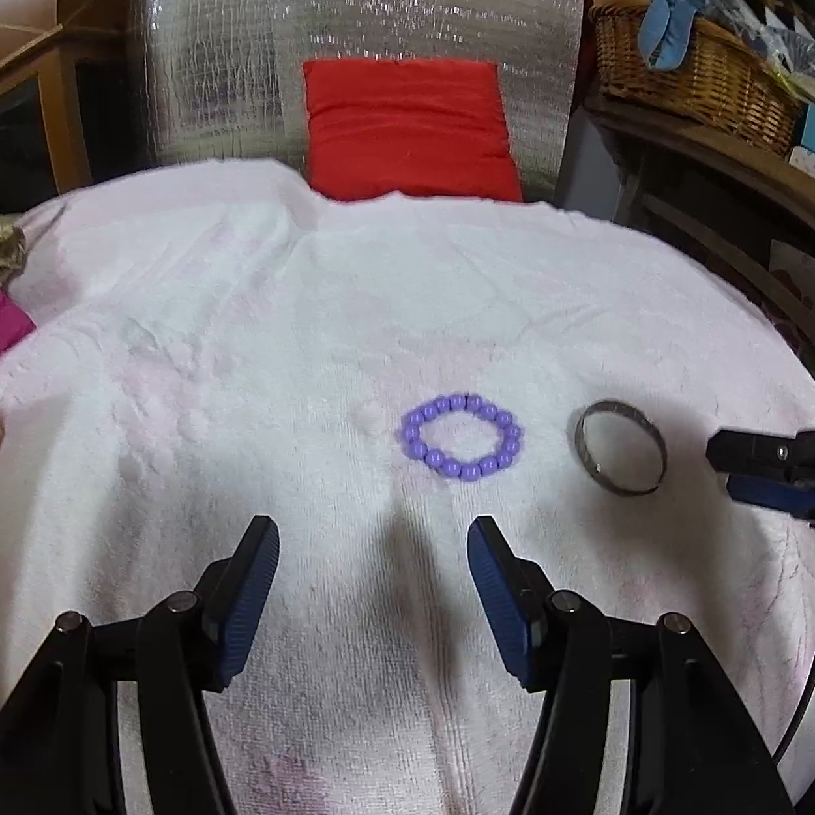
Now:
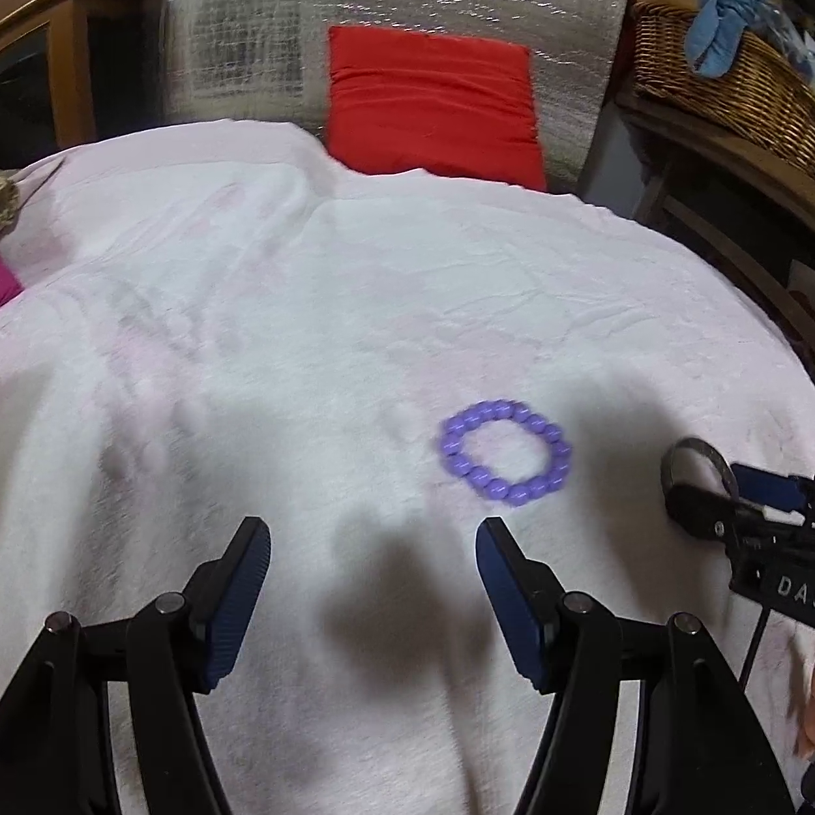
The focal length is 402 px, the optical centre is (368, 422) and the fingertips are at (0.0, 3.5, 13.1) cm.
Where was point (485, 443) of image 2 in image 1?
[441, 431]
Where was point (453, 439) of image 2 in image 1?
[412, 428]
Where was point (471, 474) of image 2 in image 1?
[426, 457]
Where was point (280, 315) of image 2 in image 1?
[266, 338]
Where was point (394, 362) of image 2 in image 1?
[362, 370]
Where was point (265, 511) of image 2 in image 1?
[256, 500]
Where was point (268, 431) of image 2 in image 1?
[257, 435]
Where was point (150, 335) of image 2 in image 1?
[156, 362]
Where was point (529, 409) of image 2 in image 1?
[481, 399]
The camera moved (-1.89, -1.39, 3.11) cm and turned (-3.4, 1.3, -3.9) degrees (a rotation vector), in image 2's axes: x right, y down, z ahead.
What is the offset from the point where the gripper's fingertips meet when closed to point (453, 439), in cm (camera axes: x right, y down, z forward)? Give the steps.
Match in image 1: (412, 428)
Lens distortion: small
With the camera's turn undone = (412, 428) rotated by (3.4, -1.3, 3.9) degrees = (403, 407)
Shift in x = 403 - 453 = -50 px
Pixels from centre = 403 - 368 = 35 px
Depth = (focal length * move right - pixels from centre * move ahead) / shift = (402 * (-1.89) - 35 * 3.11) / (-50) = (-759.78 - 108.85) / (-50) = -868.63 / (-50) = 17.4 cm
Right of the camera = (x - centre x) * depth / focal length = (453 - 368) * 17.4 / 402 = 3.7 cm
Down from the camera = (y - centre y) * depth / focal length = (439 - 422) * 17.4 / 402 = 0.7 cm
Offset = (right, down, depth) - fingertips = (3.7, 0.7, 17.4) - (0.0, 3.5, 13.1) = (3.7, -2.8, 4.3) cm
Between the fingers? no
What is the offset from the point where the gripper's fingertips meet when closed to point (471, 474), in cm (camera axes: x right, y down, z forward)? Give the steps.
Match in image 1: (426, 457)
Lens distortion: small
With the camera's turn undone = (426, 457) rotated by (3.4, -1.3, 3.9) degrees = (415, 437)
Shift in x = 415 - 471 = -56 px
Pixels from centre = 415 - 368 = 47 px
Depth = (focal length * move right - pixels from centre * move ahead) / shift = (402 * (-1.89) - 47 * 3.11) / (-56) = (-759.78 - 146.17) / (-56) = -905.95 / (-56) = 16.2 cm
Right of the camera ≈ 4.3 cm
Down from the camera ≈ 2.2 cm
Offset = (right, down, depth) - fingertips = (4.3, 2.2, 16.2) - (0.0, 3.5, 13.1) = (4.3, -1.3, 3.1) cm
Between the fingers? no
